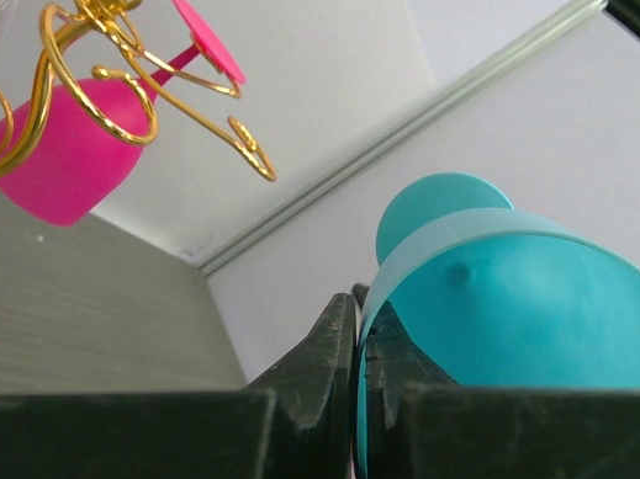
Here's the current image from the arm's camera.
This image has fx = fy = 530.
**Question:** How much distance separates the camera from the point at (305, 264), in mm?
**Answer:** 1017

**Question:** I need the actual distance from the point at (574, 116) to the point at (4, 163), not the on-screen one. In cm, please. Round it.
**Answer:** 88

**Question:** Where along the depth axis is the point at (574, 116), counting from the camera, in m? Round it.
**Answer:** 0.91

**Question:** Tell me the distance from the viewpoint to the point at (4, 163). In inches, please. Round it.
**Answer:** 12

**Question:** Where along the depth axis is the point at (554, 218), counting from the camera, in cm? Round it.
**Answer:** 86

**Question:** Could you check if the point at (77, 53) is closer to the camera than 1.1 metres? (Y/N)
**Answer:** Y

